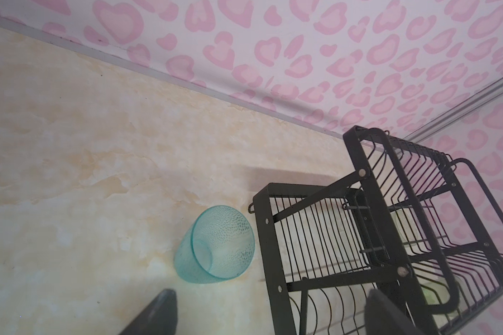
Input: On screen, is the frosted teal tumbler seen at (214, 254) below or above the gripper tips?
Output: The frosted teal tumbler seen at (214, 254) appears above the gripper tips in the frame.
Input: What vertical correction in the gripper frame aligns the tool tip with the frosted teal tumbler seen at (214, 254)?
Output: Go 20 centimetres down.
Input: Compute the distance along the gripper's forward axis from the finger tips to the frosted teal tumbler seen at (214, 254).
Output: Estimated 22 centimetres.
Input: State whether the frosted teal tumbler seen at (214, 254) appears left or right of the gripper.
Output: From what I can see, left.
